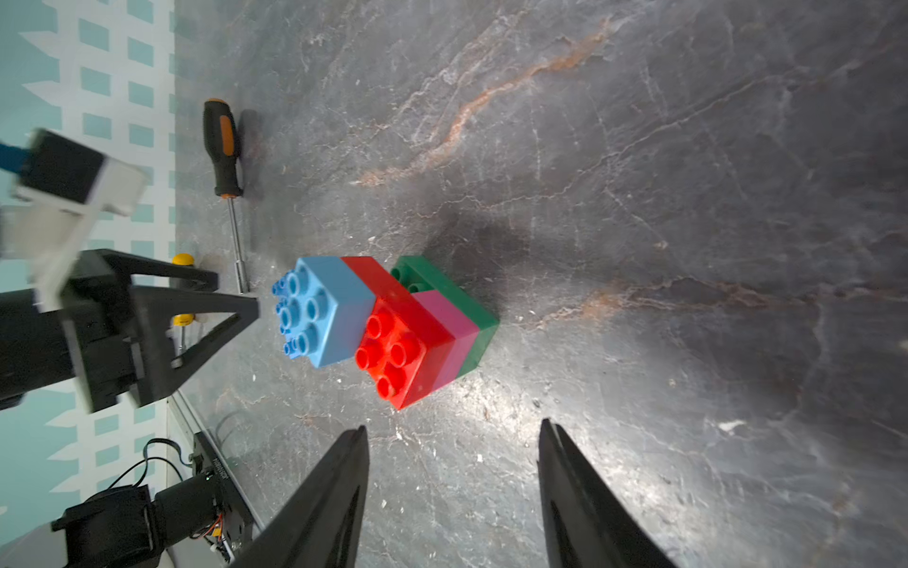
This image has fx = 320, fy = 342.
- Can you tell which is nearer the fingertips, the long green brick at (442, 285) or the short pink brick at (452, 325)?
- the short pink brick
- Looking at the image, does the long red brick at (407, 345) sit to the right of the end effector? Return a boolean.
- false
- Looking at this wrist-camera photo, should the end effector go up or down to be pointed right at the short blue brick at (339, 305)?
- up
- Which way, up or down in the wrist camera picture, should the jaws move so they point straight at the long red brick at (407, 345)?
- up
